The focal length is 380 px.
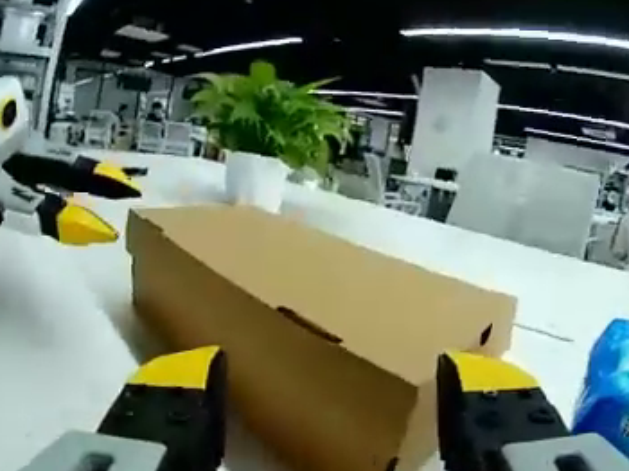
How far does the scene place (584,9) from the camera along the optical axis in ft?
7.15

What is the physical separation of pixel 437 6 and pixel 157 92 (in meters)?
4.20

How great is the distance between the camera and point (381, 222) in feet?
3.15

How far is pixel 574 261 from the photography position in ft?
2.71

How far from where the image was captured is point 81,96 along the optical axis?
186.08 inches

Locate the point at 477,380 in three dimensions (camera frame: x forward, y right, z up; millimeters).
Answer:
(92, 44, -41)

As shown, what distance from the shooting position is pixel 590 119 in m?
4.33

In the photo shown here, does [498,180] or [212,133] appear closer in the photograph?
[212,133]

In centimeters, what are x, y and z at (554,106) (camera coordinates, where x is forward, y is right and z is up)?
(452.0, 354.2, 177.4)

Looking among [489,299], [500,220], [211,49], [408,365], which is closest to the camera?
[408,365]

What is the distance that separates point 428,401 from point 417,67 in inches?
227.97

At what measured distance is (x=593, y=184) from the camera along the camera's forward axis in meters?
0.88

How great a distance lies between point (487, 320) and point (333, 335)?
0.316 feet

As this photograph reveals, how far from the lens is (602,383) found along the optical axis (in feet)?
0.38

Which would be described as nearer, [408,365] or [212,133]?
[408,365]

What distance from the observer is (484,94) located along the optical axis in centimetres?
490.9

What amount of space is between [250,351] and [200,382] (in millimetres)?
119

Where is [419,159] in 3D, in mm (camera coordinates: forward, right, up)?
(5310, 1541, 1094)

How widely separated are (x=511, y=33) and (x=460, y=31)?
1.824ft

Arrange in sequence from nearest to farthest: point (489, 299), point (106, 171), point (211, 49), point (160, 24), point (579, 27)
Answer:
point (489, 299) < point (106, 171) < point (579, 27) < point (160, 24) < point (211, 49)

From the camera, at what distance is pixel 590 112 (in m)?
4.20

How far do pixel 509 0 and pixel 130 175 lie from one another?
3.33 meters

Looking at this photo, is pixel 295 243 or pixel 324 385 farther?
pixel 295 243
